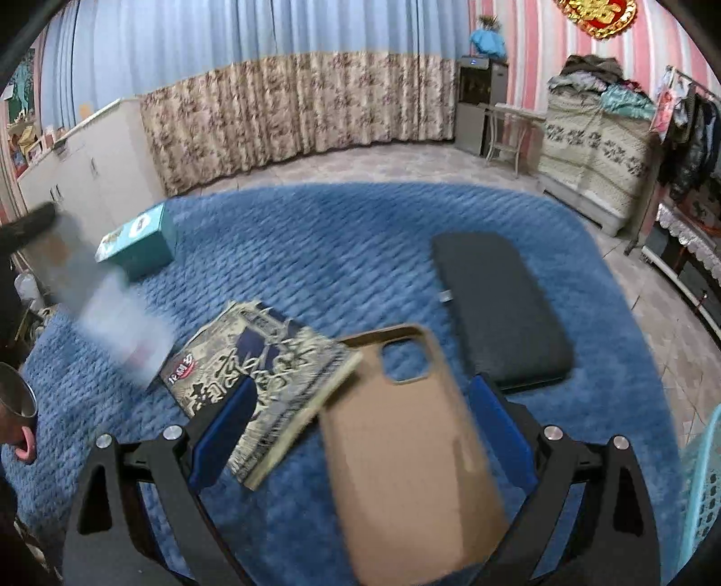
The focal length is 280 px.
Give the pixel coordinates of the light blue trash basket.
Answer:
[703, 478]

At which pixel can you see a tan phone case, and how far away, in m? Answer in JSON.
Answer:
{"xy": [410, 451], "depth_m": 0.125}

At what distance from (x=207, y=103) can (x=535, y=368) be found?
2322mm

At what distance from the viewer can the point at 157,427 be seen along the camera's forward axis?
5.22 inches

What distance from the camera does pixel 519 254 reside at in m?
0.221

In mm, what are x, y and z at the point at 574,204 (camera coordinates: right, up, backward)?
(1453, 620, -1410)

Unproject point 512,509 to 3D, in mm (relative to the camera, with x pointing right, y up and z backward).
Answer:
(77, -108, -93)

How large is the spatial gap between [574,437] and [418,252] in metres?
0.196

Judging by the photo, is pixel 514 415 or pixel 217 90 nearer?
pixel 514 415

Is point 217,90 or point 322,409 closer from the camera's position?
point 322,409

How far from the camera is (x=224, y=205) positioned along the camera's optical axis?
0.338 metres

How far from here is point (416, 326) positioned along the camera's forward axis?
17.8 centimetres

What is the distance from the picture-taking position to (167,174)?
161.6cm

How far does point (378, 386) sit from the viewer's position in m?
0.154

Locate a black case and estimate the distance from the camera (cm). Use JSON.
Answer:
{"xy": [500, 311], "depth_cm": 17.5}

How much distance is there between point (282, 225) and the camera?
11.28 inches

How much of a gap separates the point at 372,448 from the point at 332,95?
8.082 feet

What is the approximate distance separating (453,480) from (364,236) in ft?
0.713

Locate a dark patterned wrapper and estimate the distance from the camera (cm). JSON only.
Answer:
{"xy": [266, 379], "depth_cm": 14.8}

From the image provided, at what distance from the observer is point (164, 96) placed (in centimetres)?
122.6

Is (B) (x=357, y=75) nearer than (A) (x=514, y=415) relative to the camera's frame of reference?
No
